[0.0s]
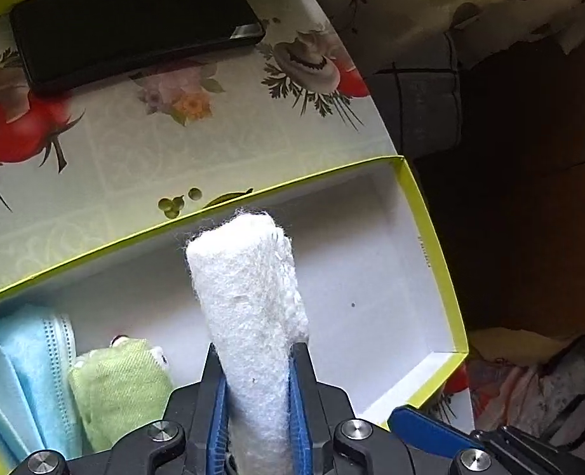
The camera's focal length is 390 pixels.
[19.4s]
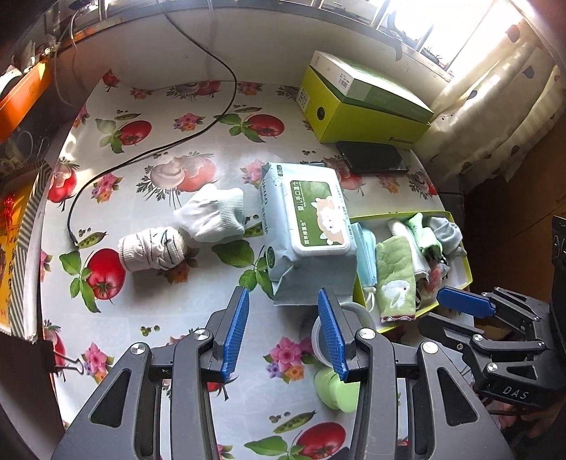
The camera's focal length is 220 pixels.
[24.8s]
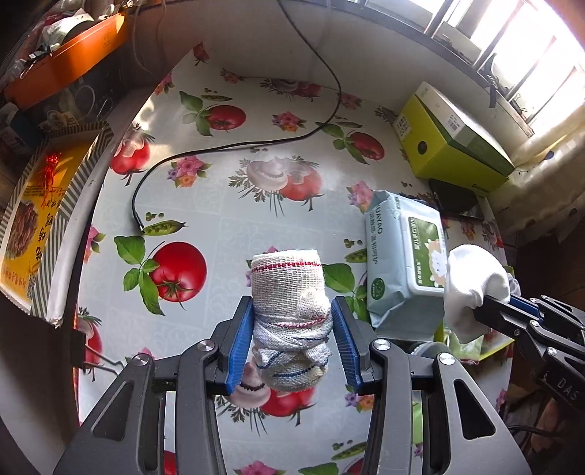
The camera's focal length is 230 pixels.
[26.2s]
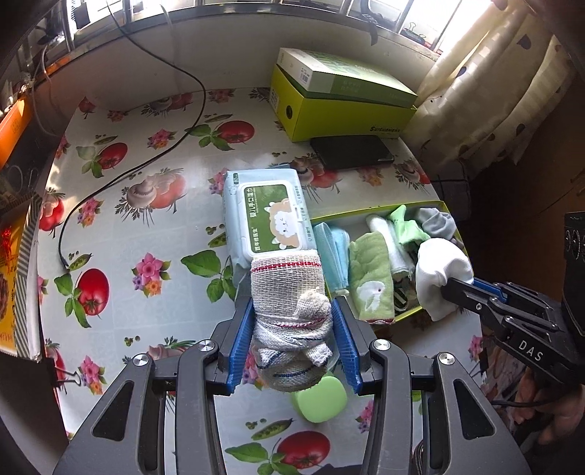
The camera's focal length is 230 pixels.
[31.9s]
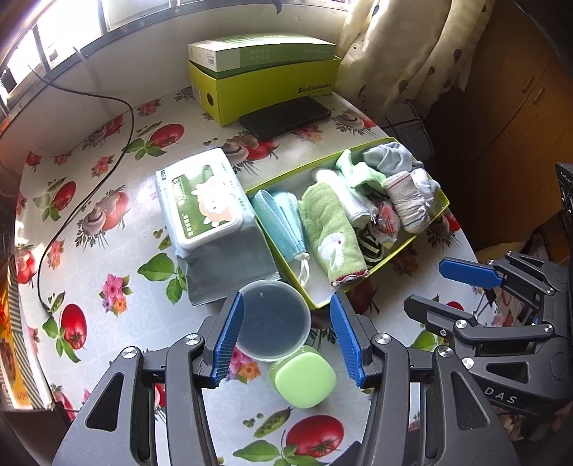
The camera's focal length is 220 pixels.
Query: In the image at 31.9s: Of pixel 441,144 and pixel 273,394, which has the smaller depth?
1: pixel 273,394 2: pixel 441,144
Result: 1
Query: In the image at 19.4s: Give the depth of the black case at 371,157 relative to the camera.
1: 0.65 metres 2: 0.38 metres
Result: 2
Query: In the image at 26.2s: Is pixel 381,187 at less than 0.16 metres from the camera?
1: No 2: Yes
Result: 1
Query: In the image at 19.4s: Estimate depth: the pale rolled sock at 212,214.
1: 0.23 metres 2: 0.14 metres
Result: 1
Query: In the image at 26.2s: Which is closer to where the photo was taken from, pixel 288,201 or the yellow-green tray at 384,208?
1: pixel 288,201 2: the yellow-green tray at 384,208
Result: 1
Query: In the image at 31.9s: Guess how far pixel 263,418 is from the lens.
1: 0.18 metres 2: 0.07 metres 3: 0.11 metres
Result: 1
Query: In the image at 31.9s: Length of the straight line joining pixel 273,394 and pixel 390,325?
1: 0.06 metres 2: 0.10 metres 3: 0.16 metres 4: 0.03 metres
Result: 3
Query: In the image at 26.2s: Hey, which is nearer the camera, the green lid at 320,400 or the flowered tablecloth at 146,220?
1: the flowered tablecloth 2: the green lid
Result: 2
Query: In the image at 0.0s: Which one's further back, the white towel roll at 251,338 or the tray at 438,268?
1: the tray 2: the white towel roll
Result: 1
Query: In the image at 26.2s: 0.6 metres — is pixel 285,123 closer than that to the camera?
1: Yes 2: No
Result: 1
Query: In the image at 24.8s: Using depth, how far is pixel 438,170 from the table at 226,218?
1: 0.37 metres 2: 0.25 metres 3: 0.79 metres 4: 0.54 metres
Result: 1
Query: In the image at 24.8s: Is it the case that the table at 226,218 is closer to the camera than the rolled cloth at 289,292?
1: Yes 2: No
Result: 2
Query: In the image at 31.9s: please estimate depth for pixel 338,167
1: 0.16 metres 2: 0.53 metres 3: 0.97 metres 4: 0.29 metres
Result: 4
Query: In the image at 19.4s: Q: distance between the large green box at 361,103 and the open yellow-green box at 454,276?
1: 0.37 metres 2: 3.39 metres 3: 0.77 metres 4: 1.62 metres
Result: 1
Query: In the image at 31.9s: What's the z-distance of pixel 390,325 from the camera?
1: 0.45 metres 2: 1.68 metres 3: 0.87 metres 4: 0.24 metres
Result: 4
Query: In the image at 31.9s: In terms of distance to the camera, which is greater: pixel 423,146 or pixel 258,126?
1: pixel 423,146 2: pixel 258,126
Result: 1
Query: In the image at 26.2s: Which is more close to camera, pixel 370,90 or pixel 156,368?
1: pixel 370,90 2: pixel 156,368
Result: 2
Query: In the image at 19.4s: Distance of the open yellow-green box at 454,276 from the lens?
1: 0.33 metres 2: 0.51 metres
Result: 1
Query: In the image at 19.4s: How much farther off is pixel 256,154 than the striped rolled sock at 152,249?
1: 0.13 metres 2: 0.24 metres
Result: 1
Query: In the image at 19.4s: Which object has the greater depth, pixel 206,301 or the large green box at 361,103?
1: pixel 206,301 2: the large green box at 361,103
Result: 2
